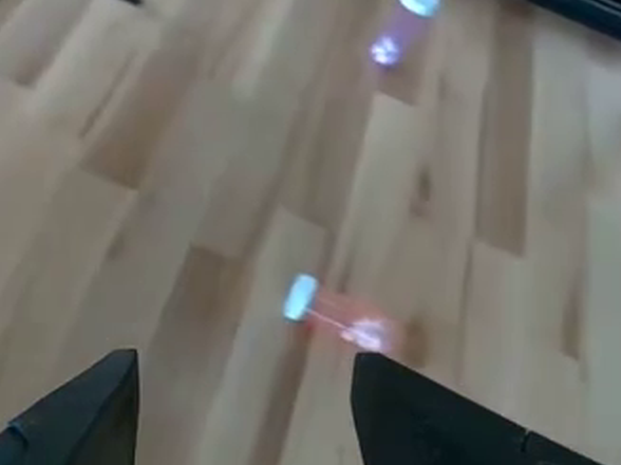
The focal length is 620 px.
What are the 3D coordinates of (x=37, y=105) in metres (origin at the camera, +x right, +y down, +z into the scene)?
(-0.176, -0.083, 0.379)

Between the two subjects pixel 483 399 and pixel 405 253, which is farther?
pixel 405 253

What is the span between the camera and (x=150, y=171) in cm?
38.5

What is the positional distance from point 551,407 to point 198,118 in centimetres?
29.2

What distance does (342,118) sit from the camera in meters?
0.471

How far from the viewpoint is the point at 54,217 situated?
343mm

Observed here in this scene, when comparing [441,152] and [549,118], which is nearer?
[441,152]

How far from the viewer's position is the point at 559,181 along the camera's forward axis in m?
0.518

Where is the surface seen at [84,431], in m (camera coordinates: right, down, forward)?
(-0.026, 0.023, 0.068)

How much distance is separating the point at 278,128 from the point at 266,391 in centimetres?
19.3

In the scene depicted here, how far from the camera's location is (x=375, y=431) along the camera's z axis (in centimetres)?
9.7

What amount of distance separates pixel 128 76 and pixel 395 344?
0.252 meters

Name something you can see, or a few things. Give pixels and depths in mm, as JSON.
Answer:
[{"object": "red-orange bottle", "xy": [340, 314], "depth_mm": 382}]

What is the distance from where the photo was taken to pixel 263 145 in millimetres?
430

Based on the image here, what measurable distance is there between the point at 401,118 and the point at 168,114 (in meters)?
0.181

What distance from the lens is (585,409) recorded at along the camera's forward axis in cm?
41.2

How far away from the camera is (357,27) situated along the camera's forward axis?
0.534 meters

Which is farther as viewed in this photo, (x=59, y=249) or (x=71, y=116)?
(x=71, y=116)
